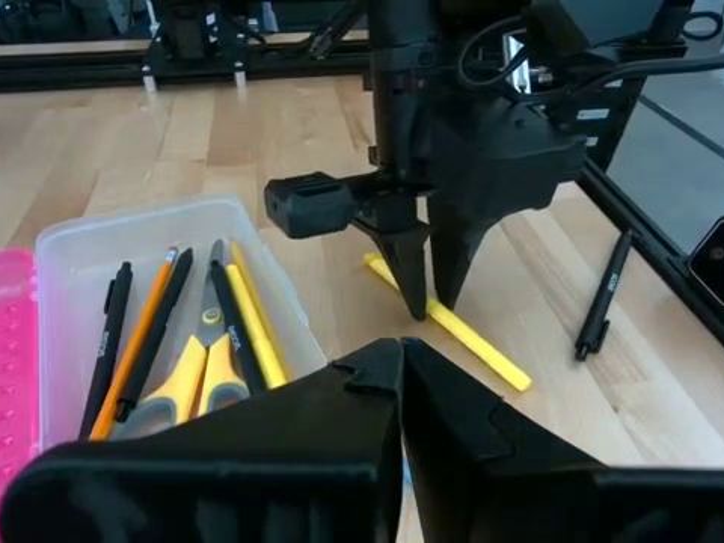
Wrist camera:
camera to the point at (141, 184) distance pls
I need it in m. The point at (141, 184) sits about 0.418 m away.
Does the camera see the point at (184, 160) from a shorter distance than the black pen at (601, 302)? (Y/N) N
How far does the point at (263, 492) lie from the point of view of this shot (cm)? The point at (263, 492) sits about 3.5 cm away.
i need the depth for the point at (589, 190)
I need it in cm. Looks like 43.9 cm.
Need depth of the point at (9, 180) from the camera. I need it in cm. The depth is 41.7 cm.
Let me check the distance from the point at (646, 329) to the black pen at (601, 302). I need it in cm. My estimate is 3.1 cm.
